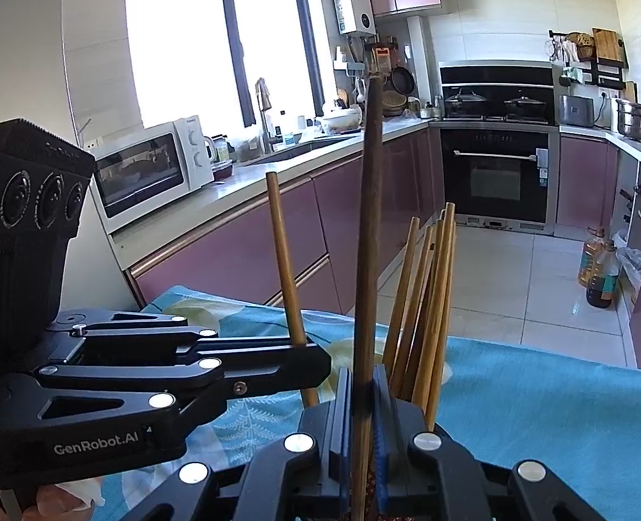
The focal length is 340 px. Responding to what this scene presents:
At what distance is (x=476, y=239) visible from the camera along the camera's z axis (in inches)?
81.81

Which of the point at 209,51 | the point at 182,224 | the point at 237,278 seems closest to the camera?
the point at 182,224

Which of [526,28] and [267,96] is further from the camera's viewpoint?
[526,28]

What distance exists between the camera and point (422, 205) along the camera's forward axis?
227.2 cm

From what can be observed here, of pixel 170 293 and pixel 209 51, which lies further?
pixel 209 51

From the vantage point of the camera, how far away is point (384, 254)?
178.7 centimetres

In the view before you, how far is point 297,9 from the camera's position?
192.8 centimetres

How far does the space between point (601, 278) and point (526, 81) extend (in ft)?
5.016

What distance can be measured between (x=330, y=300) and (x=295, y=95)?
4.893 ft

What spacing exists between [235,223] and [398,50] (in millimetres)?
2341

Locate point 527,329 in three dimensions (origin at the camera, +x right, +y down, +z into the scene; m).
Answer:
(0.905, 0.290, 1.266)

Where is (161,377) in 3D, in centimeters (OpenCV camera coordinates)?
(-5.6, 3.8, 10.2)

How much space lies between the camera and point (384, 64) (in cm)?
235.9

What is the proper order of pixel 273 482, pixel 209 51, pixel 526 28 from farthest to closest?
1. pixel 526 28
2. pixel 209 51
3. pixel 273 482

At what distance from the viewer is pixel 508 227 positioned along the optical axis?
209.8 centimetres

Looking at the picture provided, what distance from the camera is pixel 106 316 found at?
0.508ft

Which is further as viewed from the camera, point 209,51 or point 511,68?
point 511,68

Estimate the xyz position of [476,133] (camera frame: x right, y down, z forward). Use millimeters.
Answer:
(993, -865, 1955)

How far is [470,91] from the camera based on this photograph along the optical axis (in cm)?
207.1

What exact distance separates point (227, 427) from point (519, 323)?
1423mm

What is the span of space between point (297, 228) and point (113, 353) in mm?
1036

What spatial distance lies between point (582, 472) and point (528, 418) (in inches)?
2.79

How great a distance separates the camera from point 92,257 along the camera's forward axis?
0.525m
